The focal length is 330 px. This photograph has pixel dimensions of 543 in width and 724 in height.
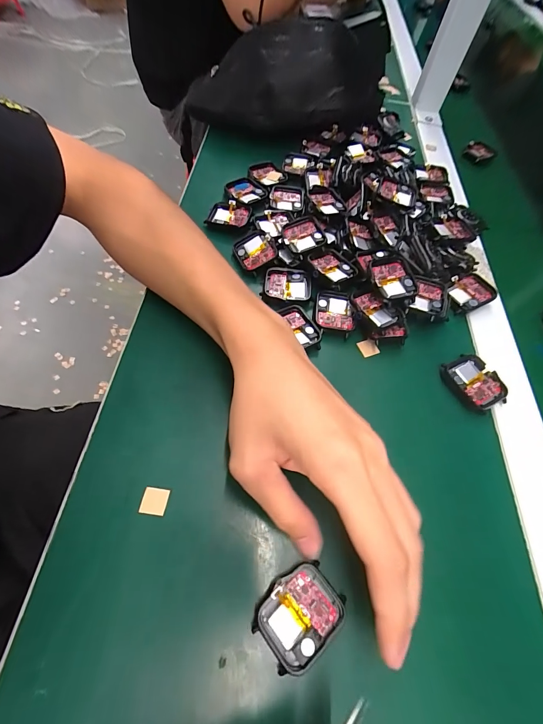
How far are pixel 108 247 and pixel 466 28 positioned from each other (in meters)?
0.520

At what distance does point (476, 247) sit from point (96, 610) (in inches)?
18.52

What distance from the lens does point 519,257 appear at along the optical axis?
0.738 metres

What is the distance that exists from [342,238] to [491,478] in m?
0.241

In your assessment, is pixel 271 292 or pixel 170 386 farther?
pixel 271 292

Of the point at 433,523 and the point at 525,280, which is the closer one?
the point at 433,523

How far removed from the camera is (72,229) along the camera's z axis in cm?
137.9

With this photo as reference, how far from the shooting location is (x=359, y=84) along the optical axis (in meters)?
0.427

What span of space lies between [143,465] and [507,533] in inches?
10.20

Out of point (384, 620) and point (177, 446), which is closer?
point (384, 620)

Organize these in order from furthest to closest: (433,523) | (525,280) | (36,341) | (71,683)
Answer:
1. (36,341)
2. (525,280)
3. (433,523)
4. (71,683)

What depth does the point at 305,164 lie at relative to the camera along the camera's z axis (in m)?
0.404

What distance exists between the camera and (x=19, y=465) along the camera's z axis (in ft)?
1.067

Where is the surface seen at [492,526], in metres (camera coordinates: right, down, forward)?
(0.154, 0.115, 0.229)

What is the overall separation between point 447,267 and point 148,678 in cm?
40.0

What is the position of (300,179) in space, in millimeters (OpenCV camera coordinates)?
(33, -208, 375)

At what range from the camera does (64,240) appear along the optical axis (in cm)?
136.1

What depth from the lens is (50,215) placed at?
27.1cm

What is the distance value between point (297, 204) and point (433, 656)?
402mm

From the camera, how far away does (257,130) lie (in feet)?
1.384

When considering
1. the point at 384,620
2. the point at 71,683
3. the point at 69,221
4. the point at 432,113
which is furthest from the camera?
the point at 69,221

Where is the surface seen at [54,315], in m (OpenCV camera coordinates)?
(-0.763, -0.162, 1.153)

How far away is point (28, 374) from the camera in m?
1.035
